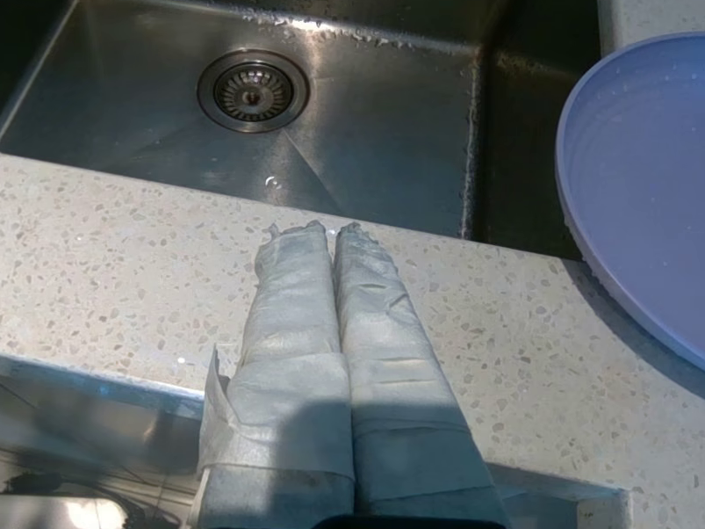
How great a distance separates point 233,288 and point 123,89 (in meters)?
0.432

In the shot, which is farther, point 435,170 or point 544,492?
point 435,170

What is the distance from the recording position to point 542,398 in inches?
9.18

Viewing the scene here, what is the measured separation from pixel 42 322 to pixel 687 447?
261 millimetres

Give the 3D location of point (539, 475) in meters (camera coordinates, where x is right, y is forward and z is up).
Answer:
(0.069, 0.221, -0.079)

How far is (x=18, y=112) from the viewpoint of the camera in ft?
1.778

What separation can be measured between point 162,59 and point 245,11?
11.0 centimetres

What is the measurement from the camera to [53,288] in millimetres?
230

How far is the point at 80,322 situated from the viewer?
22.4 cm

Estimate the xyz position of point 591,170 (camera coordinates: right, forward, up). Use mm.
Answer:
(105, 271, 42)

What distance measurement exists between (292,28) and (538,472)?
558 millimetres

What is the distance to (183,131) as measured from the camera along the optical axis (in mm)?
556

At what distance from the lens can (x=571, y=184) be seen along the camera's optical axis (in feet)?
0.862

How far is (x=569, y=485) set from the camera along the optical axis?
224 mm

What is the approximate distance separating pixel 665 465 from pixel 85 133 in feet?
1.773

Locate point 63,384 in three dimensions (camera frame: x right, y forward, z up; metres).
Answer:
(-0.123, 0.224, -0.051)

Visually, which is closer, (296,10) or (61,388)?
(61,388)

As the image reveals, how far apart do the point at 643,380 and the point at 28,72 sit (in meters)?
0.606

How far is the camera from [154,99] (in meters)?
0.572

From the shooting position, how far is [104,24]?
2.020ft
